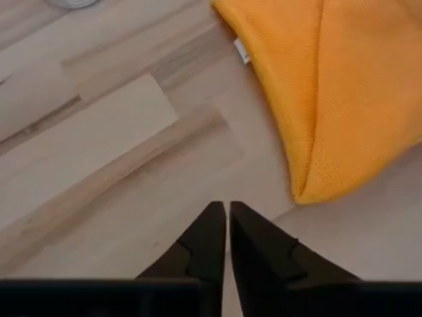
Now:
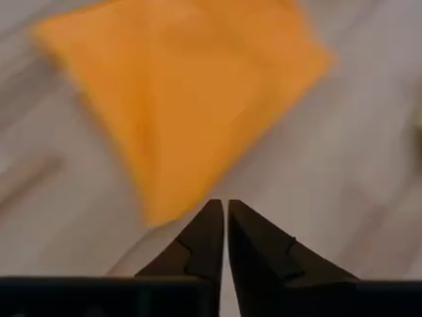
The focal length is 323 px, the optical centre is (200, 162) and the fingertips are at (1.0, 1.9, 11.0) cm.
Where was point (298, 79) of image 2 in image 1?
out of view
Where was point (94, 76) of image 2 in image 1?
[267, 45]
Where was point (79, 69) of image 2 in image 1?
[250, 38]
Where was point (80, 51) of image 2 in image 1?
[254, 21]
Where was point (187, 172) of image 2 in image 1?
[346, 153]
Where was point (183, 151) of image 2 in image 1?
[345, 131]
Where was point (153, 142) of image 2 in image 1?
[314, 118]
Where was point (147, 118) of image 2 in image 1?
[312, 93]
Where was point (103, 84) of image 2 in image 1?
[274, 55]
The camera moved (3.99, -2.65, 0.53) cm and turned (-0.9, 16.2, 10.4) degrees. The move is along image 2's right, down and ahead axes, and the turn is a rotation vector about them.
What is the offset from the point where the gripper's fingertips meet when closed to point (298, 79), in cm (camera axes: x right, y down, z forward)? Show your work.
Match in image 1: out of view, so can't triangulate
Depth ≈ 25.6 cm
Right of the camera = (x − centre x) × depth ÷ focal length = (298 − 200) × 25.6 ÷ 323 = 7.8 cm
Down from the camera = (y − centre y) × depth ÷ focal length = (79 − 162) × 25.6 ÷ 323 = -6.6 cm
From the fingertips = (right, down, depth) − fingertips = (7.8, -6.6, 25.6) − (1.0, 1.9, 11.0) = (6.8, -8.5, 14.6) cm
Would the fingertips close on that exact spot? no
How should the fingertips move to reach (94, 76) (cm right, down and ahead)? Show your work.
Match in image 1: (267, 45)
Lens distortion: small
Without the rotation = (267, 45) rotated by (0.9, -16.2, -10.4) degrees = (153, 38)
Disparity in x = 153 − 94 = 59 px
Pixels from centre = 153 − 200 = -47 px
Depth = (focal length × move right − pixels from centre × move ahead) ÷ disparity = (323 × 3.99 − (-47) × 0.53) ÷ 59 = (1288.77 − (-24.91)) ÷ 59 = 1313.68 ÷ 59 = 22.3 cm
Right of the camera = (x − centre x) × depth ÷ focal length = (94 − 200) × 22.3 ÷ 323 = -7.3 cm
Down from the camera = (y − centre y) × depth ÷ focal length = (76 − 162) × 22.3 ÷ 323 = -5.9 cm
From the fingertips = (right, down, depth) − fingertips = (-7.3, -5.9, 22.3) − (1.0, 1.9, 11.0) = (-8.3, -7.8, 11.3) cm
Would the fingertips close on that exact spot? no
